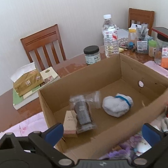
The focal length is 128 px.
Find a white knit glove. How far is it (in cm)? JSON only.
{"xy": [117, 105], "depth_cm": 33.0}
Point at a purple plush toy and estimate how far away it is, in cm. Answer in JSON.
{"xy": [122, 150], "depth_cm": 23.9}
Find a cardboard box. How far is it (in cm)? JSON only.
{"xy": [147, 114], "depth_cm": 26.2}
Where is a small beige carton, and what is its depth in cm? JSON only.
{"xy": [70, 124], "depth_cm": 32.8}
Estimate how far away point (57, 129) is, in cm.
12.0
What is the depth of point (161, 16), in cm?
103.3
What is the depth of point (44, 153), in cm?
6.4
